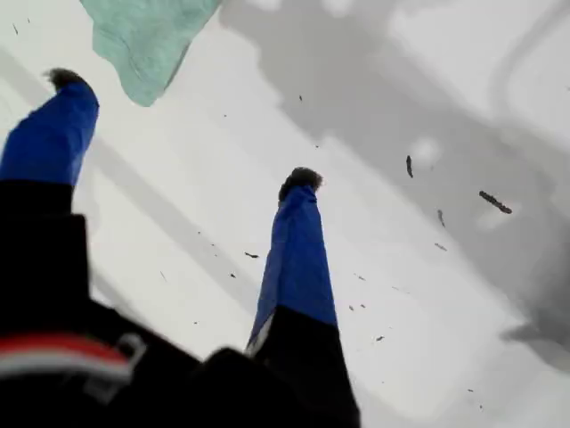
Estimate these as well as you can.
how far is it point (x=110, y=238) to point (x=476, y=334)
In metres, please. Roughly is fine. 0.29 metres.
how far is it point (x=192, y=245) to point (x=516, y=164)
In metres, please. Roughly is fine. 0.22 metres.
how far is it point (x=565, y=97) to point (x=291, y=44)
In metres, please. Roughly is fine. 0.11 metres.
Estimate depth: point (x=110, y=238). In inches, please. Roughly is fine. 15 inches.
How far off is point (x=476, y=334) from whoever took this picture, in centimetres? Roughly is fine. 23 centimetres.
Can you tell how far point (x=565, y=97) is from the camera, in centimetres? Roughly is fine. 16 centimetres.
